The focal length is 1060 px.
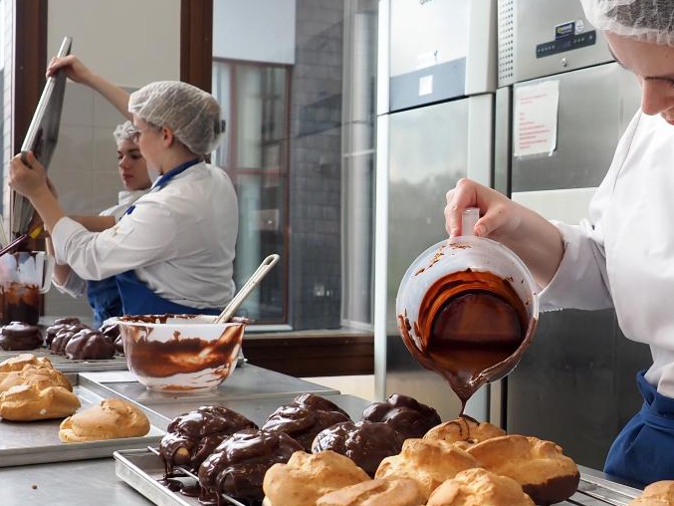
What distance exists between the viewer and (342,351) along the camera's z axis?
16.2 ft

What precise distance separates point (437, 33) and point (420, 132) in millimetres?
400

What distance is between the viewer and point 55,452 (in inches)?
60.3

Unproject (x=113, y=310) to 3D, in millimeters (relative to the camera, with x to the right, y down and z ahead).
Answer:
(-731, 190, 3600)

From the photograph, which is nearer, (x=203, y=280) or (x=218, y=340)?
(x=218, y=340)

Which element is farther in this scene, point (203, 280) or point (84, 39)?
point (84, 39)

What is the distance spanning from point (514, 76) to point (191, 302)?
137 centimetres

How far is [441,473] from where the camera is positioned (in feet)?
3.61

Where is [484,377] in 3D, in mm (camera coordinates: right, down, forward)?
(196, 164, 1392)

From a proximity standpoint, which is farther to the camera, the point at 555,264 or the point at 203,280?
the point at 203,280

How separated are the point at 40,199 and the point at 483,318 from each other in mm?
2185

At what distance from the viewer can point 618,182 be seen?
179 centimetres

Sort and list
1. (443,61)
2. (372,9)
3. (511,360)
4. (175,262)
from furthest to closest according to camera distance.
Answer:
1. (372,9)
2. (443,61)
3. (175,262)
4. (511,360)

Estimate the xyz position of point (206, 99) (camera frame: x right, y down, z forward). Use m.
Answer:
(-0.43, -0.51, 3.60)

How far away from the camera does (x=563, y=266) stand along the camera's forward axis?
71.4 inches

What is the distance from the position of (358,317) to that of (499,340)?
360 centimetres

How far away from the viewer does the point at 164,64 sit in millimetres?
4608

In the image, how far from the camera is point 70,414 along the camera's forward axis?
6.02 feet

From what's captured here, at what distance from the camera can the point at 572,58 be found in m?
3.41

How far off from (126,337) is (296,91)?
2.99 meters

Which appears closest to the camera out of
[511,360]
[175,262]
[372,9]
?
[511,360]

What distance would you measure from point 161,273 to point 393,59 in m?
1.59

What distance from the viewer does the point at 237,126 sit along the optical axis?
4796 millimetres
